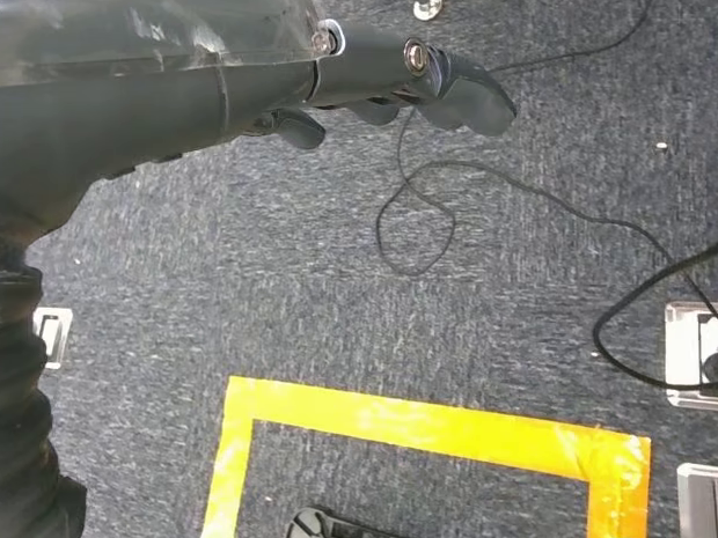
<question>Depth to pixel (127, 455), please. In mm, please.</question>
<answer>812 mm</answer>
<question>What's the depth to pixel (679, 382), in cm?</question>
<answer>49.6 cm</answer>
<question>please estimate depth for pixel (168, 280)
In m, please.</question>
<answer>0.855 m</answer>
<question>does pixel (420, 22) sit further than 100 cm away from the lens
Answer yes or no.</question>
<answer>No</answer>
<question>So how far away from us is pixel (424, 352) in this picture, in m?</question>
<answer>0.624 m</answer>
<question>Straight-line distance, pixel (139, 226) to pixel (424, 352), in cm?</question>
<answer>58.9 cm</answer>
